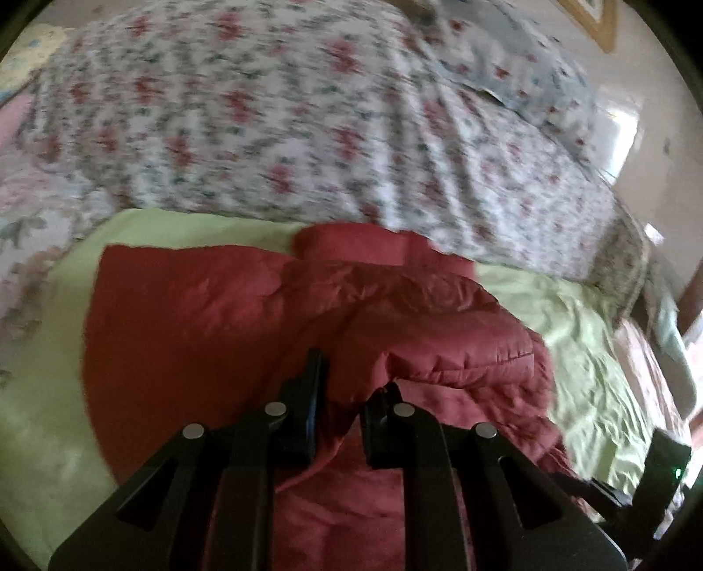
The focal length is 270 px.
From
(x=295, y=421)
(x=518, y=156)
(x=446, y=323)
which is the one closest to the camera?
(x=295, y=421)

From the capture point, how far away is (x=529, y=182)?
1.311 feet

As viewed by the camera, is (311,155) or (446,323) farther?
(311,155)

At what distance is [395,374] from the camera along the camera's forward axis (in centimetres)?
9.9

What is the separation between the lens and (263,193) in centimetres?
35.6

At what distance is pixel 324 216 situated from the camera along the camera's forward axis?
1.283ft

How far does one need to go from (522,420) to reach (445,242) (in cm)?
31.7

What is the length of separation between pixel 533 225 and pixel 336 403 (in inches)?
22.79

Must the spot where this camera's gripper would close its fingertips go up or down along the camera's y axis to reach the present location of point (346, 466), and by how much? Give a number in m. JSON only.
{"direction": "down", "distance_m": 0.102}

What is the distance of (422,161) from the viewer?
33.8 centimetres

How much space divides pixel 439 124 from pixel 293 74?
202mm

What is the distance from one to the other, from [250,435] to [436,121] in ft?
1.278

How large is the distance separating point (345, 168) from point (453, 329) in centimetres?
28.6

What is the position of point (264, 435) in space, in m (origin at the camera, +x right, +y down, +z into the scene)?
(-0.020, 0.041, 0.065)

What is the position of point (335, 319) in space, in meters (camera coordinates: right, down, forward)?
(-0.002, 0.016, 0.133)

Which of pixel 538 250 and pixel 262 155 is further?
pixel 538 250

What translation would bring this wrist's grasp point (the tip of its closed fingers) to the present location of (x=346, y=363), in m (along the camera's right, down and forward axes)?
(0.003, -0.006, -0.032)

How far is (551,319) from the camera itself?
43.3 centimetres

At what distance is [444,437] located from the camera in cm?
6.4

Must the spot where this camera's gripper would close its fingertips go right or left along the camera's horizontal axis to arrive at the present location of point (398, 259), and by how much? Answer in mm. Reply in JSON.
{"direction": "right", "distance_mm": 73}

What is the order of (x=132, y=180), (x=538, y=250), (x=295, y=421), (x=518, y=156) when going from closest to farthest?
(x=295, y=421) → (x=132, y=180) → (x=518, y=156) → (x=538, y=250)

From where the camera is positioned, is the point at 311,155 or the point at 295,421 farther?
the point at 311,155

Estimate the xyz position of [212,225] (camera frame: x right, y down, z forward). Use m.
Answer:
(-0.178, -0.086, 0.347)

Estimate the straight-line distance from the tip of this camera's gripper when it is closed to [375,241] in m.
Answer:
0.211

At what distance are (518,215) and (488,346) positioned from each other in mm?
451

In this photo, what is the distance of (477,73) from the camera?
276 millimetres

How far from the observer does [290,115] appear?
28.0 cm
